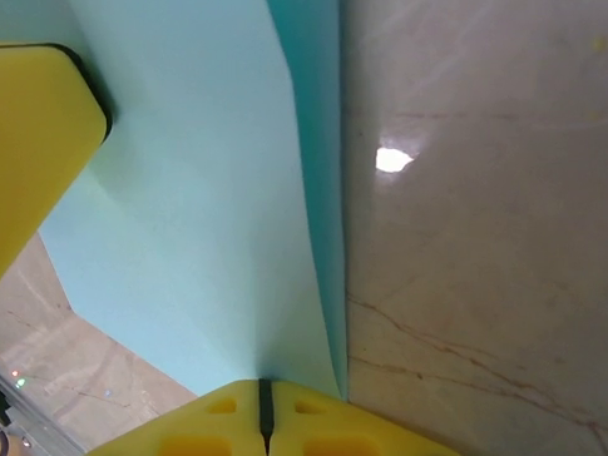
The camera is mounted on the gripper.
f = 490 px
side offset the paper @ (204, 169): 1.0cm left
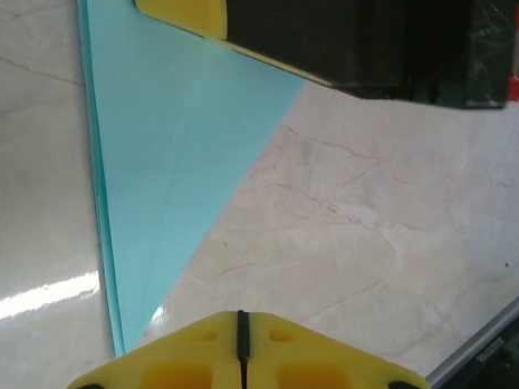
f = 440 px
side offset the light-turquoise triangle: 2.1cm left
